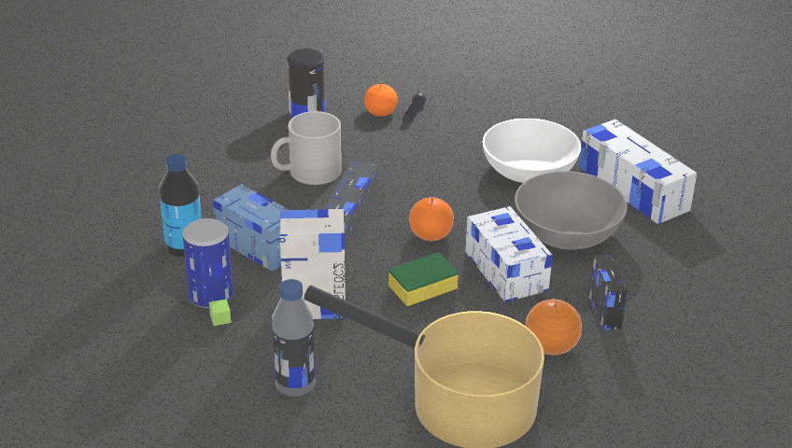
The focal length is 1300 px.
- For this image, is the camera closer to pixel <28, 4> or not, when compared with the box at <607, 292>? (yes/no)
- no
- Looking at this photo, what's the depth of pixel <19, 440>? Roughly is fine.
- 6 feet
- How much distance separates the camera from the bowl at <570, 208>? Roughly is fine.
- 7 feet
